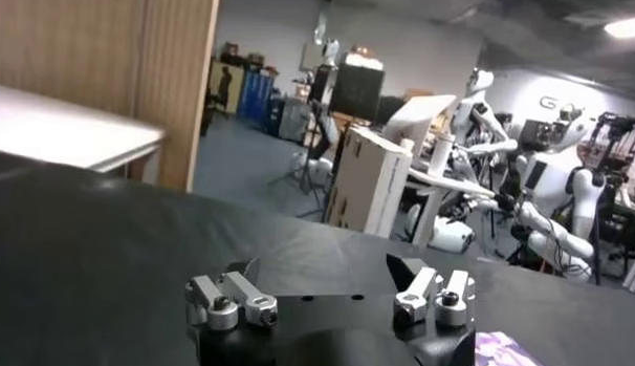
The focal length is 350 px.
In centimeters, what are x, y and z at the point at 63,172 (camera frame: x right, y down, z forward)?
(-43.2, -1.8, 57.2)

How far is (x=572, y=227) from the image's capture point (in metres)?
1.757

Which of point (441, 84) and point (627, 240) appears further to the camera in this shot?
point (441, 84)

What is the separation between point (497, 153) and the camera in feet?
8.727

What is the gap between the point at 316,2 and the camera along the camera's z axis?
21.491 ft

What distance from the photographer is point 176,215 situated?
0.530 m

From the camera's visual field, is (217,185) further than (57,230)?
Yes

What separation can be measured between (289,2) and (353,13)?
124.3 cm

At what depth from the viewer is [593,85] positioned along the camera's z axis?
6.367 m

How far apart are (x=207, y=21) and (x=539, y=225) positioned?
1.649 meters

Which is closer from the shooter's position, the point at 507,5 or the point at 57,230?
the point at 57,230

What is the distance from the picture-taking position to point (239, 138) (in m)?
5.367

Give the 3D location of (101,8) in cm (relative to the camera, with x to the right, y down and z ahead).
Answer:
(-80.8, -64.9, 125.4)

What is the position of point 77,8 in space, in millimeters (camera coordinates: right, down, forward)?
(-888, -641, 1238)

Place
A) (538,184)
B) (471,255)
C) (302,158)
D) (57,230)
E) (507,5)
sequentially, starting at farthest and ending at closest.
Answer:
1. (507,5)
2. (302,158)
3. (471,255)
4. (538,184)
5. (57,230)

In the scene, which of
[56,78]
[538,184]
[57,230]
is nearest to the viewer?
[57,230]

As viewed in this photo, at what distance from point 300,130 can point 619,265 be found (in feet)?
15.845

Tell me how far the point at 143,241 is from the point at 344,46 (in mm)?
6916

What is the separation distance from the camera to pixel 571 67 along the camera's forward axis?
21.006ft

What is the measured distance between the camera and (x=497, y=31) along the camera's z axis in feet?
21.232

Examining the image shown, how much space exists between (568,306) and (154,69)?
4.505 ft

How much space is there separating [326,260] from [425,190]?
1099 millimetres

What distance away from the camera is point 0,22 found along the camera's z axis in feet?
3.934
